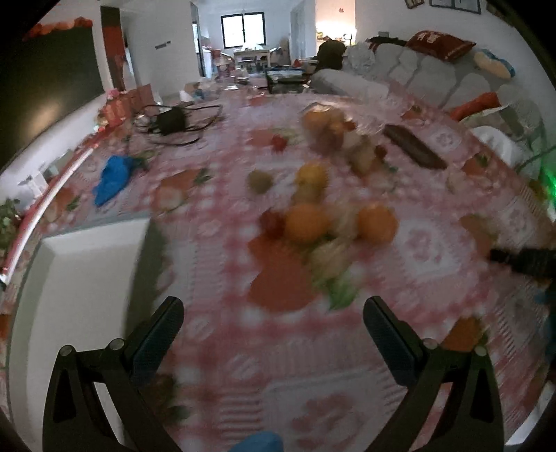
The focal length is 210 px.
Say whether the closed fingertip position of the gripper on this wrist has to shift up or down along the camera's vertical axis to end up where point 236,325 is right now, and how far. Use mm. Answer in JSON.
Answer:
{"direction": "down", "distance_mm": 25}

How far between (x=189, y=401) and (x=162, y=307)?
70mm

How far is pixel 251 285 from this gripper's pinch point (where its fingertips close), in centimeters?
2.9

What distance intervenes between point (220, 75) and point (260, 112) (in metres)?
0.743

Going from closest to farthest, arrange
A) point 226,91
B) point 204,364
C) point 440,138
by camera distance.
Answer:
point 204,364 → point 440,138 → point 226,91

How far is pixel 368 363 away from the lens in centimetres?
11.1

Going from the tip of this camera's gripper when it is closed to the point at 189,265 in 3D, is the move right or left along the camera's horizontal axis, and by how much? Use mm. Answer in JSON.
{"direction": "left", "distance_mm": 69}

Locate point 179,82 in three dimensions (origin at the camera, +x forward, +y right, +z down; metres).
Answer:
(3.195, -1.907, -3.157)

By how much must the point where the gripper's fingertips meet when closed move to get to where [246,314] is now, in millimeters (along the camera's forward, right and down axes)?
(9, -18, 18)

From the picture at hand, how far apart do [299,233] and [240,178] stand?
0.121m

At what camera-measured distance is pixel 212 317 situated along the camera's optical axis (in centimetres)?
13.8

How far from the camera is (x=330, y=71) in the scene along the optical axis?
1.719m

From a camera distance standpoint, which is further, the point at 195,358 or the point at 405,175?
the point at 405,175

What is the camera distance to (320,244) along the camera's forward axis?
0.566ft

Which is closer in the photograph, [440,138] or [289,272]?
[289,272]

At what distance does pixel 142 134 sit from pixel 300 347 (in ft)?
1.783

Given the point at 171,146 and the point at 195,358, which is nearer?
the point at 195,358

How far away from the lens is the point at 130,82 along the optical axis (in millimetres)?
2126

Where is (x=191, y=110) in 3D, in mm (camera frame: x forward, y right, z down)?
(474, -220, -343)

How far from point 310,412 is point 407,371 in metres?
0.072

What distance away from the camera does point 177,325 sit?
97mm

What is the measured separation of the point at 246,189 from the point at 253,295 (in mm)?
124

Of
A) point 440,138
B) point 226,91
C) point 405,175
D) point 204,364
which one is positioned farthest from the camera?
point 226,91

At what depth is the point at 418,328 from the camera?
0.121 meters

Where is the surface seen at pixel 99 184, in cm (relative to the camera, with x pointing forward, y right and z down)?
(24.9, -27.3, -8.3)

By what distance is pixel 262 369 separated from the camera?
0.378 ft

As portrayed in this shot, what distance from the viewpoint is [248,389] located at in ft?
0.349
